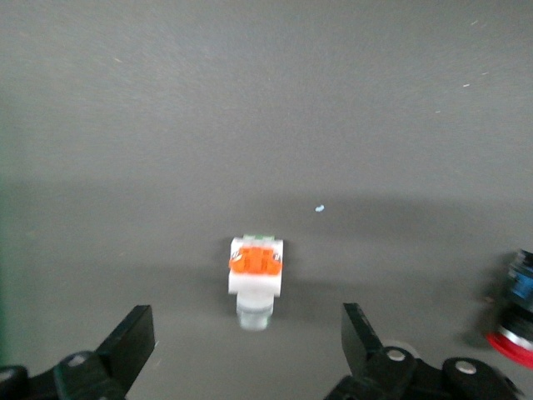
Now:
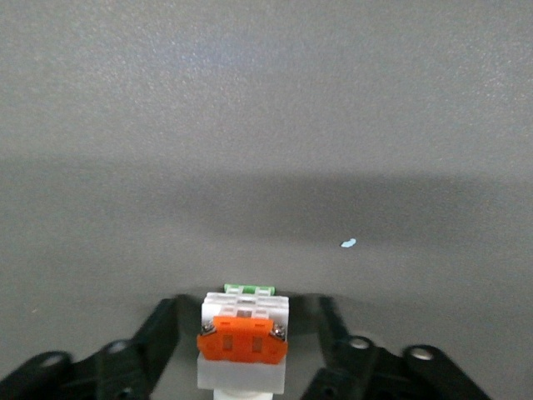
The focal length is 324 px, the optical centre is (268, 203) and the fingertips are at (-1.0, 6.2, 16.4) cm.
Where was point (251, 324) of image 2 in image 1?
[261, 252]
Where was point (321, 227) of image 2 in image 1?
[303, 199]
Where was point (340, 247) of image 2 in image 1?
[314, 211]
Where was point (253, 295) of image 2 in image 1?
[261, 240]
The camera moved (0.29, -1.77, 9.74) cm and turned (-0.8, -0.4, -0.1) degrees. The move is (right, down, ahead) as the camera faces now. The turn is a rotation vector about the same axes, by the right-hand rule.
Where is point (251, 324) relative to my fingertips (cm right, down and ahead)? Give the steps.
Match in image 1: (261, 252)
Lens distortion: small
With the camera's turn undone = (261, 252) rotated by (0.8, 0.4, 0.1) degrees = (263, 247)
Parallax in y = 247 - 324 = -77 px
Pixels from centre = 247 - 203 = 44 px
Depth = (focal length * move down - pixels from centre * move ahead) / parallax = (324 * (-1.77) - 44 * 9.74) / (-77) = (-573.48 - 428.56) / (-77) = -1002.04 / (-77) = 13.0 cm
Right of the camera = (x - centre x) * depth / focal length = (251 - 268) * 13.0 / 324 = -0.7 cm
Down from the camera = (y - centre y) * depth / focal length = (324 - 203) * 13.0 / 324 = 4.9 cm
From the fingertips = (right, down, depth) - fingertips = (-0.7, 4.9, 13.0) - (-1.0, 6.2, 16.4) = (0.3, -1.3, -3.4) cm
Between the fingers? maybe
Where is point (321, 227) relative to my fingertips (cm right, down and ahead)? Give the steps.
Match in image 1: (303, 199)
Lens distortion: small
With the camera's turn undone = (303, 199) rotated by (0.8, 0.4, 0.1) degrees = (305, 195)
Parallax in y = 195 - 227 = -32 px
Pixels from centre = 195 - 203 = -8 px
Depth = (focal length * move down - pixels from centre * move ahead) / parallax = (324 * (-1.77) - (-8) * 9.74) / (-32) = (-573.48 - (-77.92)) / (-32) = -495.56 / (-32) = 15.5 cm
Right of the camera = (x - centre x) * depth / focal length = (321 - 268) * 15.5 / 324 = 2.5 cm
Down from the camera = (y - centre y) * depth / focal length = (227 - 203) * 15.5 / 324 = 1.1 cm
From the fingertips = (right, down, depth) - fingertips = (2.5, 1.1, 15.5) - (-1.0, 6.2, 16.4) = (3.5, -5.1, -0.9) cm
Between the fingers? no
